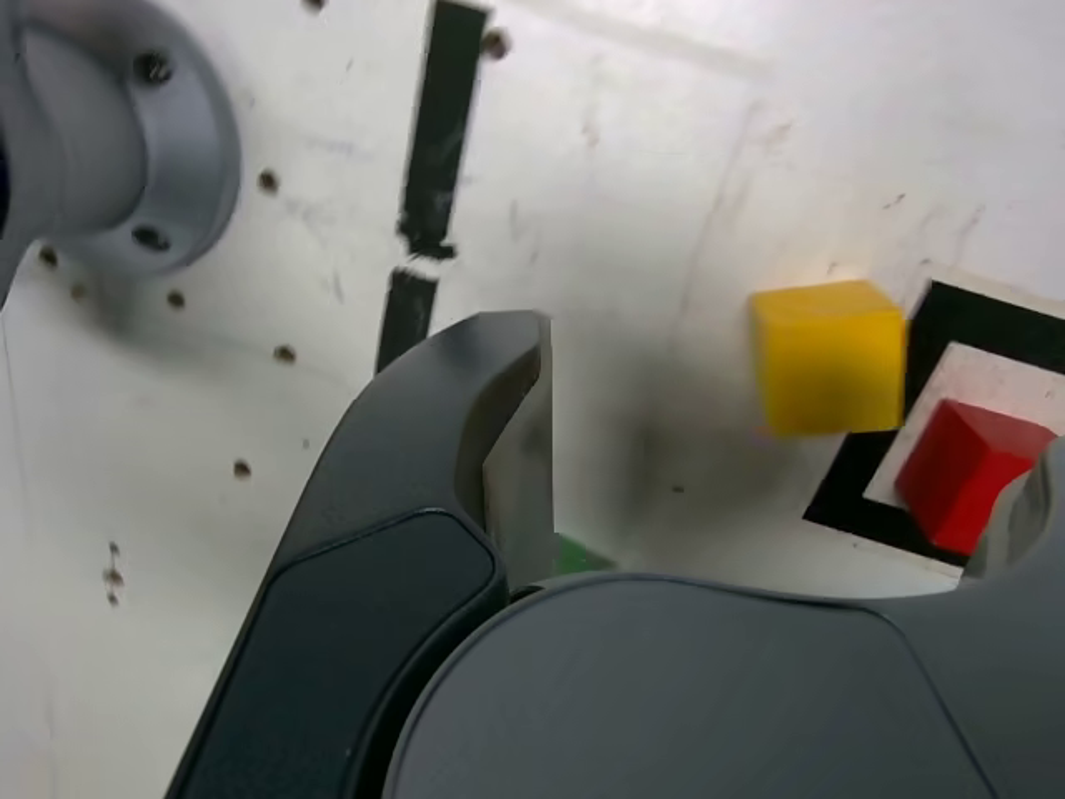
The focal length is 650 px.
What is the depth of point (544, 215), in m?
0.23
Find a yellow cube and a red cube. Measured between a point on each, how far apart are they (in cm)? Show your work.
Yellow cube: pixel (829, 342), depth ≈ 19.8 cm
Red cube: pixel (970, 450), depth ≈ 21.5 cm
Offset in the image plane ≈ 6.6 cm
Depth offset = 21.5 − 19.8 = 1.7 cm
Total distance = √(offset in the image plane² + depth offset²) = √(6.6² + 1.7²) = 6.8 cm
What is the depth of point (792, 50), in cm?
20.2
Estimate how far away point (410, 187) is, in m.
0.24
